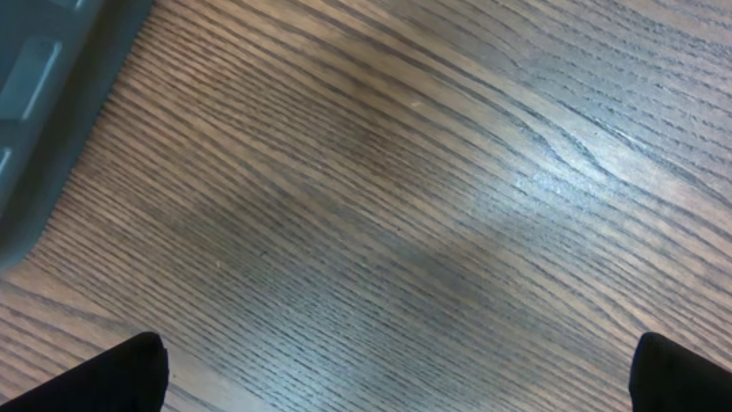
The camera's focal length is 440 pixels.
> When you look at this photo, can you tell me which of the two, the spot at (155, 130) or the spot at (617, 31), is positioned farther away from the camera that took it?
The spot at (155, 130) is the more distant one.
> When you look at this photo, can you tell me which of the two, the spot at (121, 224) or the spot at (628, 77), is positioned farther away from the camera that took it?
The spot at (121, 224) is the more distant one.
> When you look at this photo, can you tell me which of the two, the spot at (96, 255) or the spot at (620, 409), is positioned farther away from the camera that took it?
The spot at (96, 255) is the more distant one.
> how far apart the spot at (620, 409) and the spot at (121, 224)
roughly 216 mm
> Range to the spot at (605, 400)?
It's 167 mm away.
> Measure the straight-line distance from the spot at (96, 255) to the spot at (155, 130).
The distance is about 60 mm.
